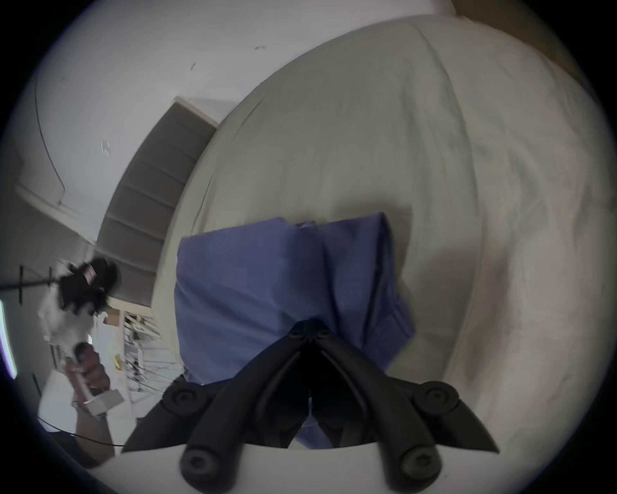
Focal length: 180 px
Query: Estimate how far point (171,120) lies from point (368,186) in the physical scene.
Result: 47.8in
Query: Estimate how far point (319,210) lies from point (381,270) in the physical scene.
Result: 2.7in
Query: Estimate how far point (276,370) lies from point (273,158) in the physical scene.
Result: 9.0in
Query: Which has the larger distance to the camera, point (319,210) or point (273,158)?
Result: point (273,158)
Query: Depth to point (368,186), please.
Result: 4.7in
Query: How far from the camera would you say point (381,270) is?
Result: 3.8in
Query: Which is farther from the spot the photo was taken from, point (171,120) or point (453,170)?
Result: point (171,120)
